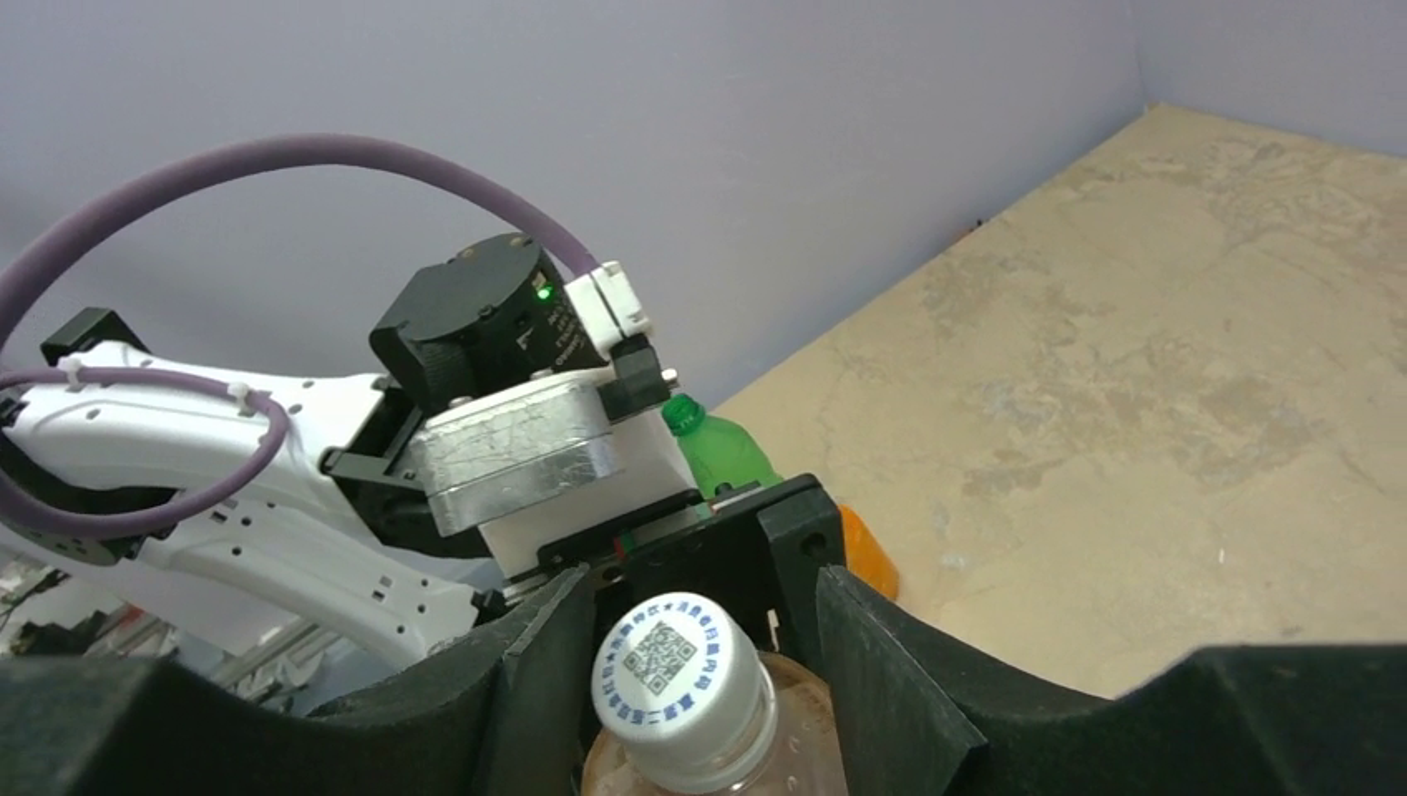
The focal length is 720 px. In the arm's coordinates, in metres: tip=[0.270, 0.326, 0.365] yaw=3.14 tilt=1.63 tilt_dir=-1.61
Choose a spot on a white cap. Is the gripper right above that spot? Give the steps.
White cap: pixel (677, 664)
Going straight down, the gripper lands: below the picture
Gap right in the picture ≈ 0.002 m
Gap up in the picture ≈ -0.027 m, ignoring height (the point only appears above the landing spot because of the viewpoint)
Picture right, in the arm's axes = (cos(yaw), sin(yaw)) = (cos(3.14), sin(3.14)) = (-1.000, 0.002)
Picture up, in the arm's axes = (-sin(yaw), cos(yaw)) = (-0.002, -1.000)
Move = gap right × picture right + gap up × picture up = 0.002 × (-1.000, 0.002) + (-0.027) × (-0.002, -1.000) = (-0.002, 0.027) m
Goal = tip + move = (0.270, 0.326) + (-0.002, 0.027) = (0.268, 0.353) m
Distance to move = √((-0.002)² + 0.027²) = 0.027 m
Lined up (within 0.02 m)? 0.027 ≥ 0.02, so no
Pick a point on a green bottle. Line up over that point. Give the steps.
Green bottle: pixel (717, 451)
Going straight down, the gripper lands: below the picture
Gap right in the picture ≈ -0.116 m
Gap up in the picture ≈ 0.320 m
Picture right, in the arm's axes = (cos(yaw), sin(yaw)) = (cos(3.14), sin(3.14)) = (-1.000, 0.002)
Picture up, in the arm's axes = (-sin(yaw), cos(yaw)) = (-0.002, -1.000)
Move = gap right × picture right + gap up × picture up = -0.116 × (-1.000, 0.002) + 0.320 × (-0.002, -1.000) = (0.115, -0.320) m
Goal = tip + move = (0.270, 0.326) + (0.115, -0.320) = (0.385, 0.006) m
Distance to move = √(0.115² + (-0.320)²) = 0.340 m
Lined up before the move (within 0.02 m)? 0.340 ≥ 0.02, so no
